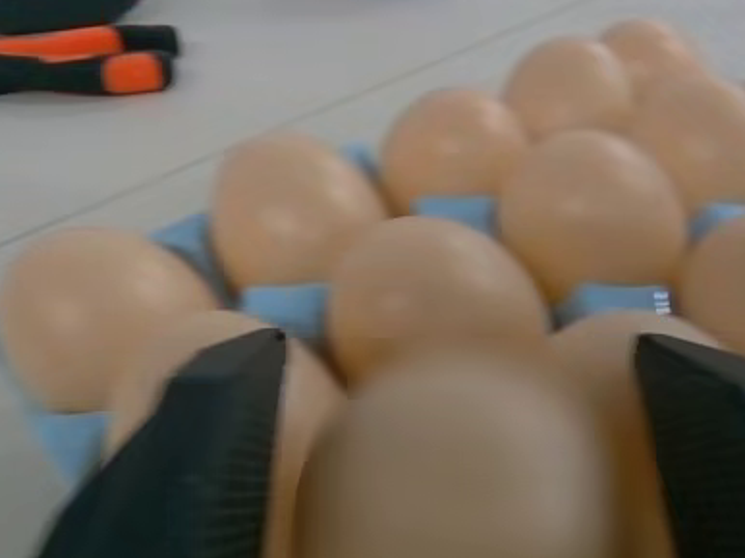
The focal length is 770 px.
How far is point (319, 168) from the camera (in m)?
0.171
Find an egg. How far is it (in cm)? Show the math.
Position in the image: (89, 292)
Endpoints: (13, 373), (155, 245)
Size in pixels = sqrt((155 - 13)**2 + (373 - 245)**2) = 191 px
Physical size ~ 3.7 cm
Depth = focal length * physical size / size in pixels = 770 * 3.7 / 191 = 14.9 cm
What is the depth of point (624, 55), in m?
0.220
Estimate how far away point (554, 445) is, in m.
0.088
